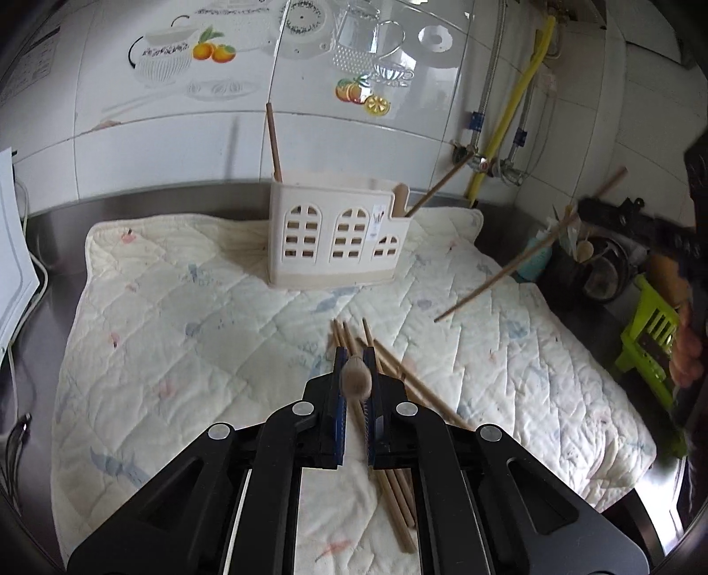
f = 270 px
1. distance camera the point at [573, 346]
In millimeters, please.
Estimated at 366 millimeters.
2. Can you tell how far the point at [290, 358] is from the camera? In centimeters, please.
Roughly 26.6 centimeters.
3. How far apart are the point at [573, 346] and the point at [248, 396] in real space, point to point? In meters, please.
About 0.508 meters apart.
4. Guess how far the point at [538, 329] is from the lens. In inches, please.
About 15.3 inches from the camera.
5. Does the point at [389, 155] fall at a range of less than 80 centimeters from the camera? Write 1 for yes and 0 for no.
1
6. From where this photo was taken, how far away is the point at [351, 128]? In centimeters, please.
It's roughly 39.0 centimeters from the lens.
